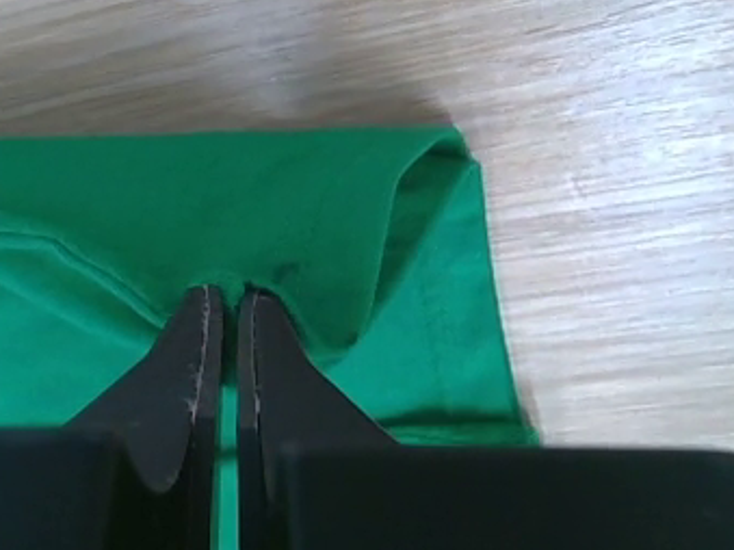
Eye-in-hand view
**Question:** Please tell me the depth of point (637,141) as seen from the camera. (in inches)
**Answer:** Approximately 8.8 in.

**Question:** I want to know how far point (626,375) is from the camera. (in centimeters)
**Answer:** 25.0 cm, roughly.

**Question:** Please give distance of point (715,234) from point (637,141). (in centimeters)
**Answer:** roughly 3.3 cm

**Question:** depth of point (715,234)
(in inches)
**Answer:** About 9.1 in from the camera.

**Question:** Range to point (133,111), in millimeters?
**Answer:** Somewhere near 226 mm.

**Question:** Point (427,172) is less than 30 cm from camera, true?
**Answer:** yes

